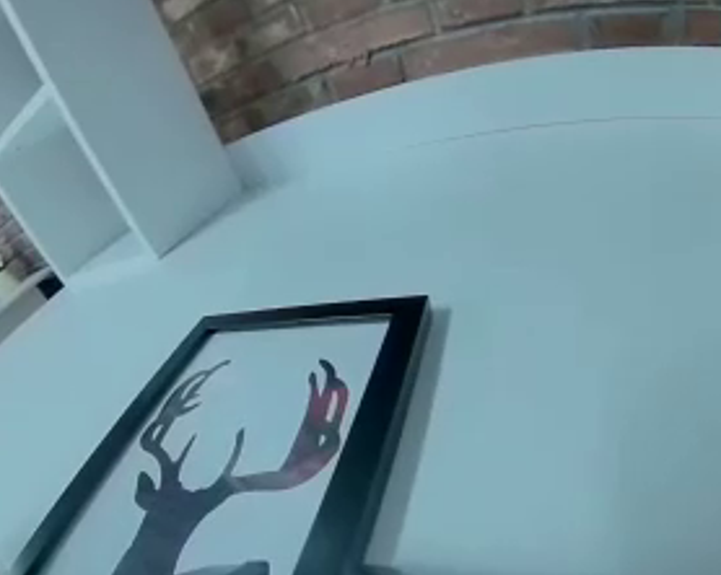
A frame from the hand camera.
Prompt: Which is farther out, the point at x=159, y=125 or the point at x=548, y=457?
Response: the point at x=159, y=125

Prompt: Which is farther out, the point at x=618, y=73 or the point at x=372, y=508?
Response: the point at x=618, y=73

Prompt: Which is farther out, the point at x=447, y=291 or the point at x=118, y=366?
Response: the point at x=118, y=366

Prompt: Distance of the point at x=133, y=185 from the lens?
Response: 45.1 centimetres

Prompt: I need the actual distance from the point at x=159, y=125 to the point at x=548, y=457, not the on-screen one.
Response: 57.9 centimetres

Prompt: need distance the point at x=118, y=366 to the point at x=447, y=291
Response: 25.3 centimetres

